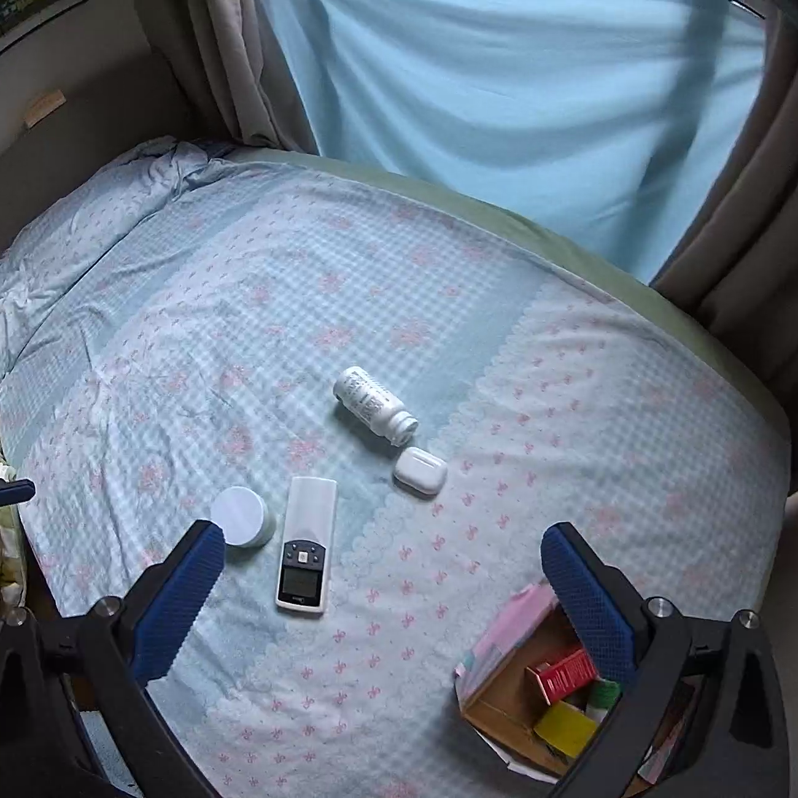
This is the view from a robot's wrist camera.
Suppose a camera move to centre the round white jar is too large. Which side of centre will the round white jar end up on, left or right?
Right
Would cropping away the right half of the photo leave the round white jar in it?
Yes
